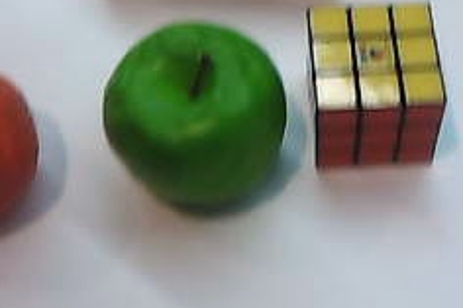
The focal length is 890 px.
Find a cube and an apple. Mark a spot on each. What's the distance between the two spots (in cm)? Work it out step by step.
Cube: pixel (377, 79), depth ≈ 38.9 cm
Apple: pixel (193, 97), depth ≈ 37.4 cm
Offset in the image plane ≈ 7.9 cm
Depth offset = 38.9 - 37.4 = 1.5 cm
Distance = √(offset in the image plane² + depth offset²) = √(7.9² + 1.5²) = 8.0 cm
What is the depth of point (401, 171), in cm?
43.0
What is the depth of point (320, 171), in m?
0.430
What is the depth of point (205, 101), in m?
0.370
